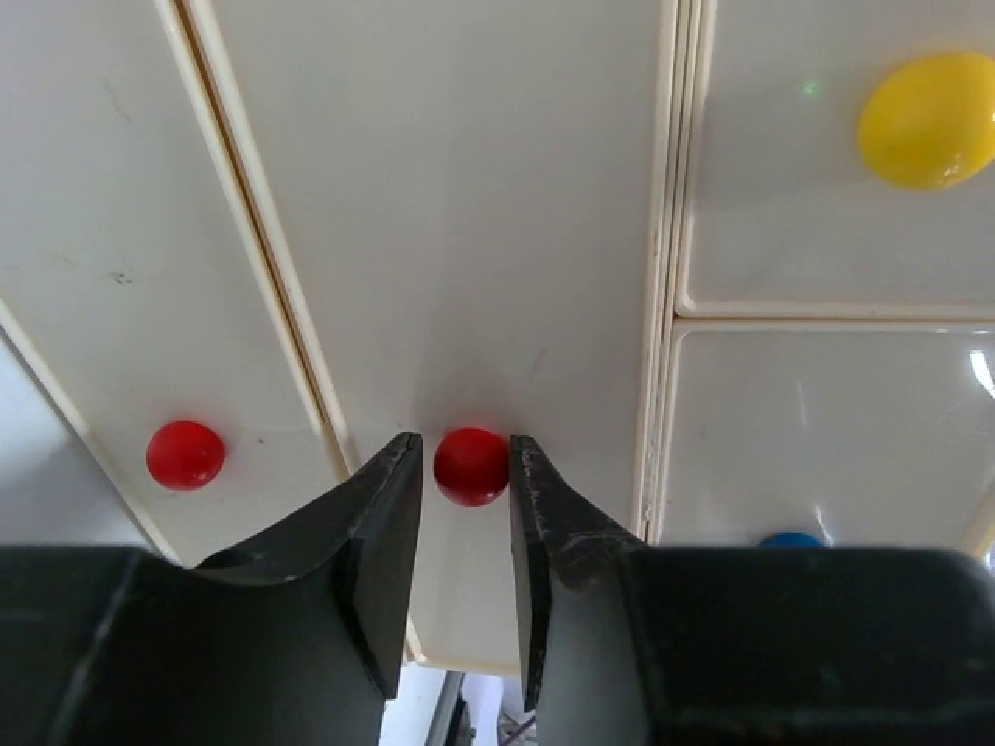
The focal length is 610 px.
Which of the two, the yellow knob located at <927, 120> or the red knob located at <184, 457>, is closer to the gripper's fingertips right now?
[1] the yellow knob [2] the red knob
2
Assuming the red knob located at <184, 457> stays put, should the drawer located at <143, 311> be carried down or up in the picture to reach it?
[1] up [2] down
2
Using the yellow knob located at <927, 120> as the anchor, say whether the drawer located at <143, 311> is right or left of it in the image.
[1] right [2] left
2
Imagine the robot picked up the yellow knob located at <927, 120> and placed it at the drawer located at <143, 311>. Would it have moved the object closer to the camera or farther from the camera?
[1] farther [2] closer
1
